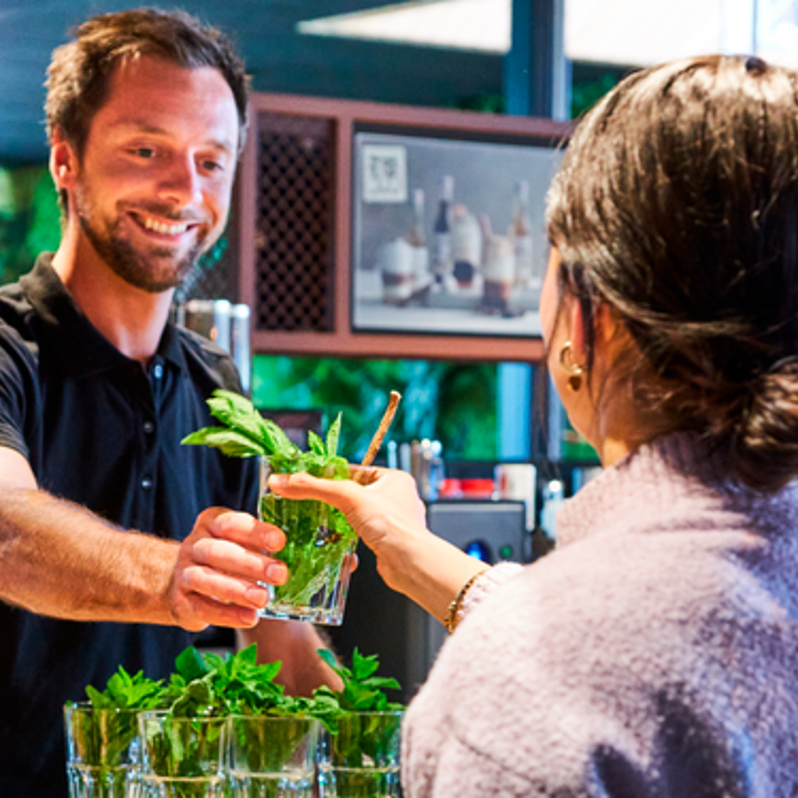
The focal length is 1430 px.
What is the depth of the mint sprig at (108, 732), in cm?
145.3
